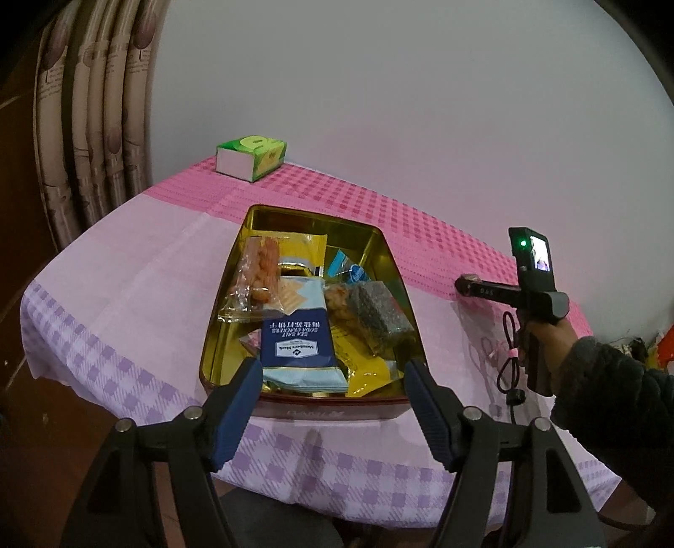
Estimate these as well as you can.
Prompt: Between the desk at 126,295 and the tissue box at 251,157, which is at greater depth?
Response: tissue box

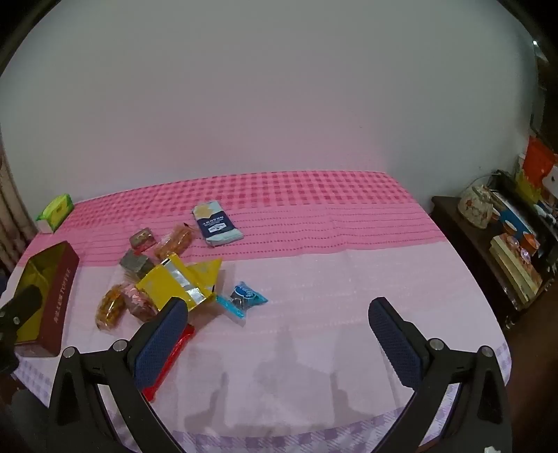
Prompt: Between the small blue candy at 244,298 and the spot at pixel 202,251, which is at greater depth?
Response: spot at pixel 202,251

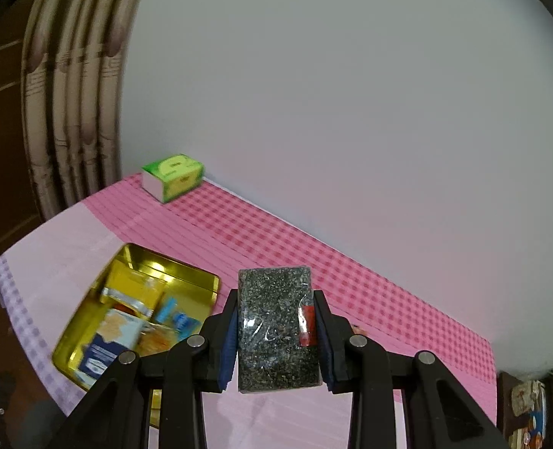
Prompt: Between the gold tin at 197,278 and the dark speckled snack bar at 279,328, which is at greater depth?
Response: gold tin

